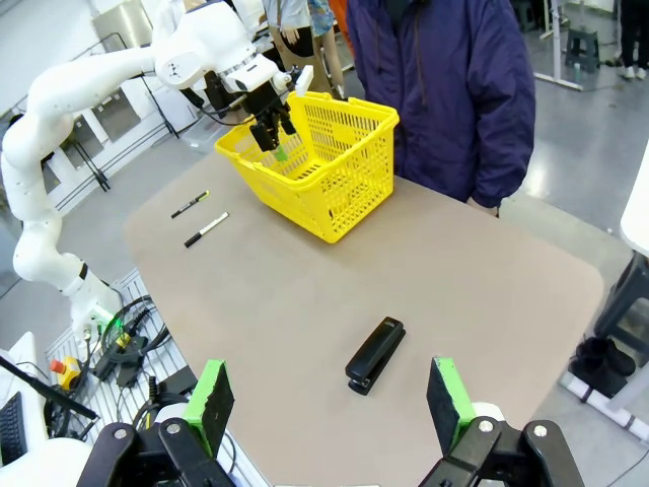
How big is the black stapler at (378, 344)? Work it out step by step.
Actual size: about 11.8 cm
Endpoints: (352, 388), (394, 320)
Size in pixels = sqrt((394 - 352)^2 + (388 - 320)^2) = 80 px
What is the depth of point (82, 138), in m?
3.40
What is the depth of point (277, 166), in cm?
89.3
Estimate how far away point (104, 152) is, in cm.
364.9
